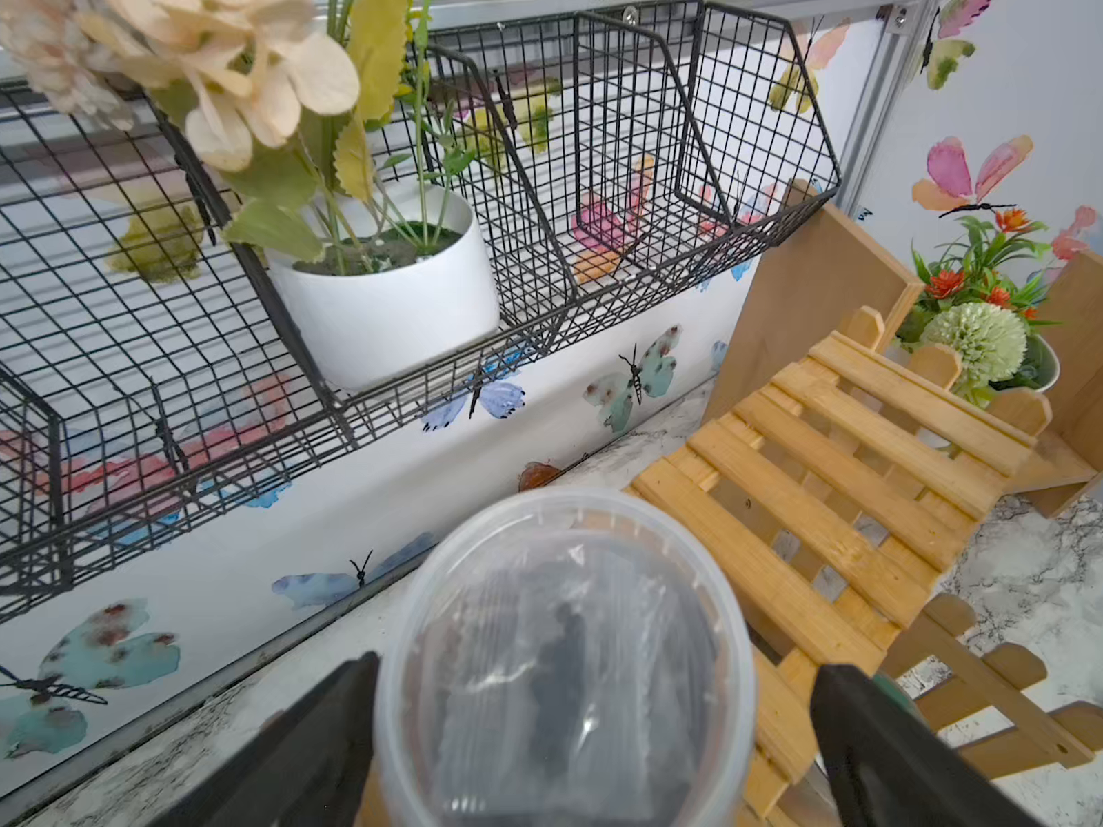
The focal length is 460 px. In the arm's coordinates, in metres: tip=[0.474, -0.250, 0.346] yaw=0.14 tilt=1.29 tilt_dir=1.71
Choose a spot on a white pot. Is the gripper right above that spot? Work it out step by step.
White pot: at (378, 322)
Spot straight below the gripper: (594, 750)
Offset right in the picture ≈ -0.087 m
Offset up in the picture ≈ 0.125 m
Picture right, in the arm's axes = (cos(yaw), sin(yaw)) = (cos(0.14), sin(0.14)) = (0.990, 0.140)
Picture up, in the arm's axes = (-sin(yaw), cos(yaw)) = (-0.140, 0.990)
Move = offset right · picture right + offset up · picture up = -0.087 · (0.990, 0.140) + 0.125 · (-0.140, 0.990) = (-0.104, 0.112) m
Goal = tip + move = (0.474, -0.250) + (-0.104, 0.112) = (0.370, -0.138) m
Length of the move = √((-0.104)² + 0.112²) = 0.153 m
Lined up (within 0.02 m)? 0.153 ≥ 0.02, so no
